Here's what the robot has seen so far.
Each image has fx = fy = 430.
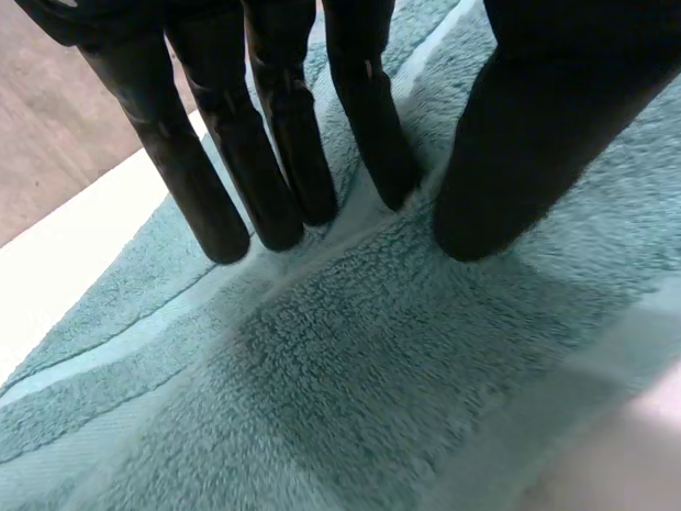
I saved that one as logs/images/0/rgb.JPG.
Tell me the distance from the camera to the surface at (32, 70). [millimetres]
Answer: 548 mm.
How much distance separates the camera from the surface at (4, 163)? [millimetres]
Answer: 549 mm.
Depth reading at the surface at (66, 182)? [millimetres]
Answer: 594 mm.
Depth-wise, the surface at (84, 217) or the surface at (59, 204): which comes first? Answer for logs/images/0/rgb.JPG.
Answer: The surface at (84, 217).
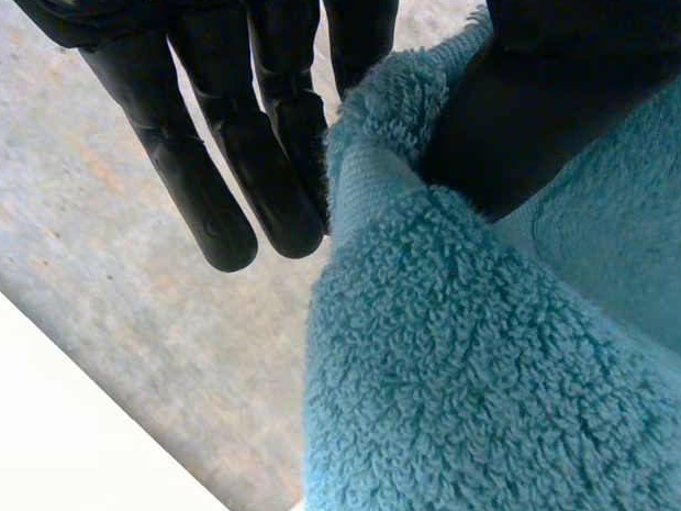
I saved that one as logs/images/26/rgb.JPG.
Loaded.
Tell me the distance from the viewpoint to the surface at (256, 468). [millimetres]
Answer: 695 mm.
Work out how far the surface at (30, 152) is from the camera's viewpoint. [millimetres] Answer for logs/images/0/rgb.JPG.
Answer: 563 mm.
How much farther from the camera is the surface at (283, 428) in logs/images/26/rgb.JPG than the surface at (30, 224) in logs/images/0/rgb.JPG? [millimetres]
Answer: 119 mm.
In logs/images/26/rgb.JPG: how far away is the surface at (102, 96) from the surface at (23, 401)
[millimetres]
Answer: 424 mm.
